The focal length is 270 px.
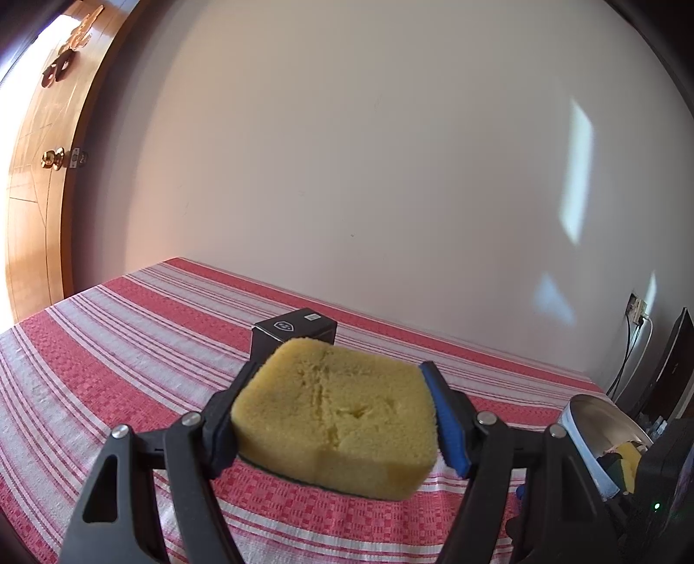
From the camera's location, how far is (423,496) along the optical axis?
6.31 inches

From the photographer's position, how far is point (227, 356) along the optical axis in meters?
0.27

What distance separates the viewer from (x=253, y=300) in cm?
42.9

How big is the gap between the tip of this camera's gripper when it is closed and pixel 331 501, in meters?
0.11

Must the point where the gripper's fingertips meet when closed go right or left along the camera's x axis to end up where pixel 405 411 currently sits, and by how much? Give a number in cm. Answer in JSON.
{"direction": "right", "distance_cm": 2.3}

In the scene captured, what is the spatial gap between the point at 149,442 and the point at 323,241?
0.46m

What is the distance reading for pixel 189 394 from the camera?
0.20 metres

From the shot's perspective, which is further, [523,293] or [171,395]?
[523,293]

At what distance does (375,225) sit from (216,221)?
323mm

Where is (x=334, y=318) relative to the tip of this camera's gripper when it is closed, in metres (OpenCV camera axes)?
(-0.010, 0.002, 0.325)

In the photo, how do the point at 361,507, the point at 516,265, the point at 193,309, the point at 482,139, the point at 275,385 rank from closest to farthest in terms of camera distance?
the point at 275,385, the point at 361,507, the point at 193,309, the point at 482,139, the point at 516,265

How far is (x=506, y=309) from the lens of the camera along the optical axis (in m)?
0.50

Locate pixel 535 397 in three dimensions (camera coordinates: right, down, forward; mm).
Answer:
(340, 175, 348)

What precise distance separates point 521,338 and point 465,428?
59.5cm

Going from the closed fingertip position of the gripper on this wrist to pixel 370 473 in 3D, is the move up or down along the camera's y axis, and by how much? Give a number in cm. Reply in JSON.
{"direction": "down", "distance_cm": 2.0}

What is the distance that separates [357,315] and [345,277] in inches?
3.02

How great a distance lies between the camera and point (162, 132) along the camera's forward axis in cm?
43.6

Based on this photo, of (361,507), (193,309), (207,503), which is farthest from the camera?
(193,309)

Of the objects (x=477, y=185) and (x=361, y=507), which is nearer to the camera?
(x=361, y=507)

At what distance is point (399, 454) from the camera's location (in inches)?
2.79

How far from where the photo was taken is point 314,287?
0.52 meters

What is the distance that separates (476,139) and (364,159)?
0.23 meters

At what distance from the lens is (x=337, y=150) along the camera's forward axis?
437mm

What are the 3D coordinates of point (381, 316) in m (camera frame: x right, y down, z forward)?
(0.082, 0.038, 0.526)

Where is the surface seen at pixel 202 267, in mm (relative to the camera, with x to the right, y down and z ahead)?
(-286, -63, 499)

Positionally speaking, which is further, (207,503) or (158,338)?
(158,338)

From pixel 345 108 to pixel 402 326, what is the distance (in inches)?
17.23
